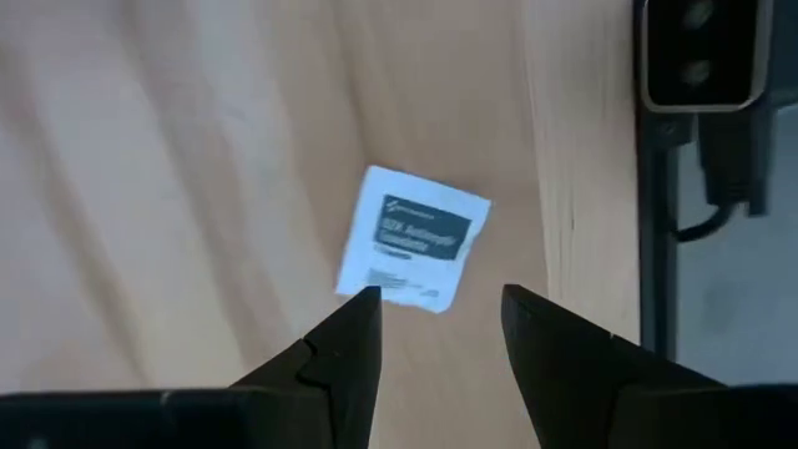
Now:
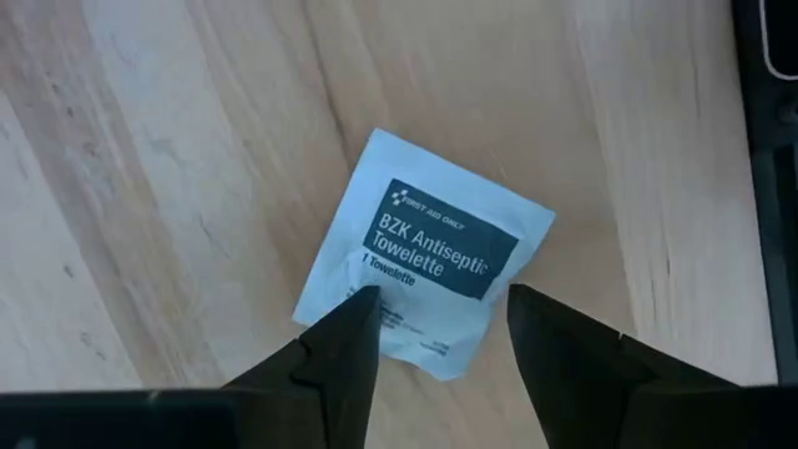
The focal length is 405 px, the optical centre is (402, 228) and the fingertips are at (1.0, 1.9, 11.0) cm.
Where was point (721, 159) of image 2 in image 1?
[617, 152]
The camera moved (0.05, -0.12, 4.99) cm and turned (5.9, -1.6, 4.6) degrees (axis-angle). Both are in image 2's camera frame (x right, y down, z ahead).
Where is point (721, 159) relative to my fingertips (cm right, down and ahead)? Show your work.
Match in image 1: (617, 152)
Lens distortion: small
Corrected for the turn = (617, 152) rotated by (-5.9, 1.6, -4.6) degrees = (623, 176)
Shift in x = 623 - 721 = -98 px
Pixels from centre = 623 - 402 = 221 px
Depth = (focal length · move right - pixels from centre · move ahead) / shift = (405 · 0.05 - 221 · 4.99) / (-98) = (20.25 - 1102.79) / (-98) = -1082.54 / (-98) = 11.0 cm
Right of the camera = (x - centre x) · depth / focal length = (721 - 402) · 11.0 / 405 = 8.7 cm
Down from the camera = (y - centre y) · depth / focal length = (159 - 228) · 11.0 / 405 = -1.9 cm
From the fingertips = (right, down, depth) - fingertips = (8.7, -1.9, 11.0) - (1.0, 1.9, 11.0) = (7.7, -3.8, 0.0) cm
Between the fingers? no
